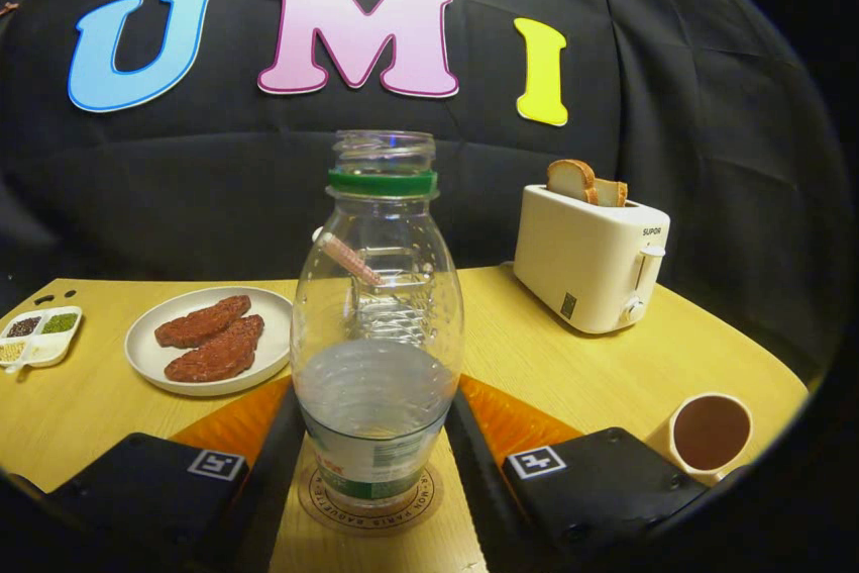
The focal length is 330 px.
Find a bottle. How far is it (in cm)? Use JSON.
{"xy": [378, 290], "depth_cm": 8.6}
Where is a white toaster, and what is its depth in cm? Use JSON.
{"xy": [588, 248], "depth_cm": 29.5}
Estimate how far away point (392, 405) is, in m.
0.090
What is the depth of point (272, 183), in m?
0.475
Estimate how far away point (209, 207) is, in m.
0.460
